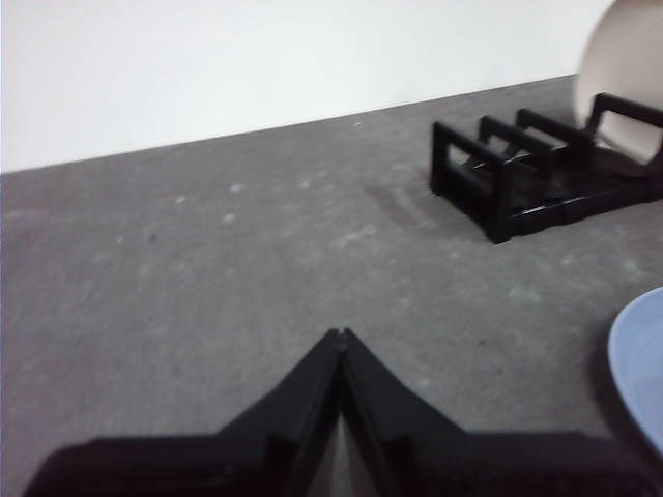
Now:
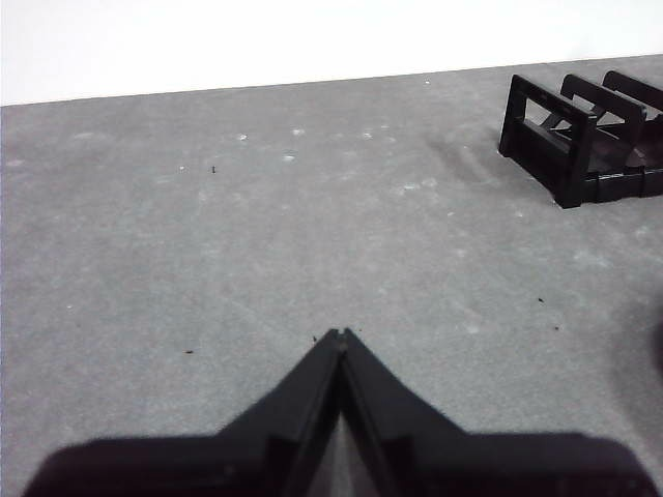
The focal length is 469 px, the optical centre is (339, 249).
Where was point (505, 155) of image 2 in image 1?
[436, 194]
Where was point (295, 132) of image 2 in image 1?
[234, 188]
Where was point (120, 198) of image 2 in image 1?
[57, 281]
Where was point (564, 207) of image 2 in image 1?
[495, 243]
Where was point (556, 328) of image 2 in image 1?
[500, 371]
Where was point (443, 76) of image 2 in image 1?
[373, 116]
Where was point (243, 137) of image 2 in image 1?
[182, 199]
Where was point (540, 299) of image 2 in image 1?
[482, 342]
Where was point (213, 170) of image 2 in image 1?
[154, 239]
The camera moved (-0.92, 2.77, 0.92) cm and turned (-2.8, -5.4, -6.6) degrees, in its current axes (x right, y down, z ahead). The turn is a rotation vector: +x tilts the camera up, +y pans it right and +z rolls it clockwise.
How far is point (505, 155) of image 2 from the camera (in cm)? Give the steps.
In image 1: (436, 194)
Lens distortion: small
With the camera's turn undone = (436, 194) rotated by (2.8, 5.4, 6.6) degrees = (491, 183)
Disparity in y = 183 - 155 = 28 px
Pixels from centre = 183 - 249 = -66 px
Depth = (focal length · move down - pixels from centre · move ahead) / disparity = (469 · 2.77 - (-66) · 0.92) / 28 = (1299.13 - (-60.72)) / 28 = 1359.85 / 28 = 48.6 cm
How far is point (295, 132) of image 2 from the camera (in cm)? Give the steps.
In image 1: (234, 188)
Lens distortion: small
With the camera's turn undone = (234, 188) rotated by (2.8, 5.4, 6.6) degrees = (288, 157)
Disparity in y = 157 - 132 = 25 px
Pixels from centre = 157 - 249 = -92 px
Depth = (focal length · move down - pixels from centre · move ahead) / disparity = (469 · 2.77 - (-92) · 0.92) / 25 = (1299.13 - (-84.64)) / 25 = 1383.77 / 25 = 55.4 cm
